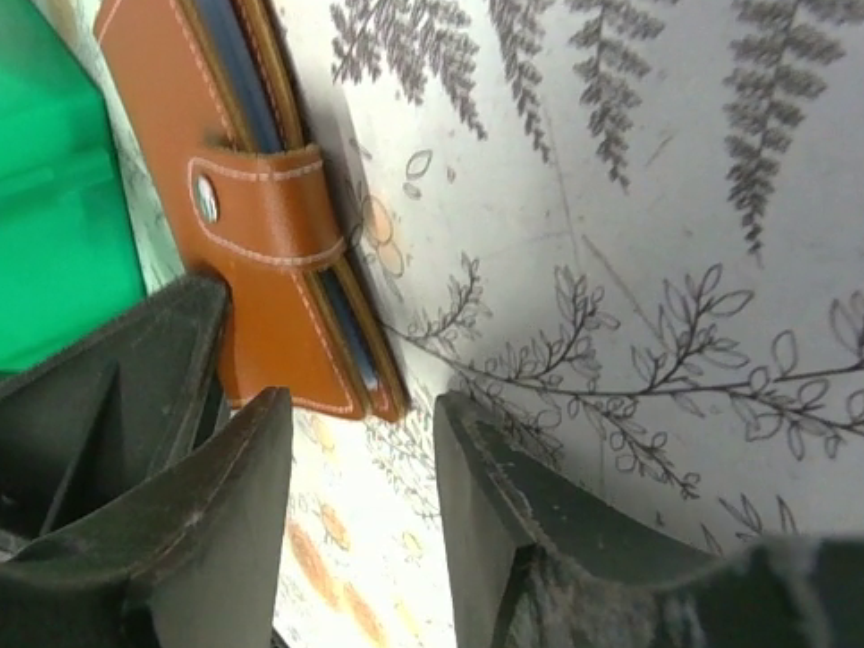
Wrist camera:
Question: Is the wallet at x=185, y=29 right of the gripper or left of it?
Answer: left

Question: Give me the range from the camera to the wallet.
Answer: 5.8 in

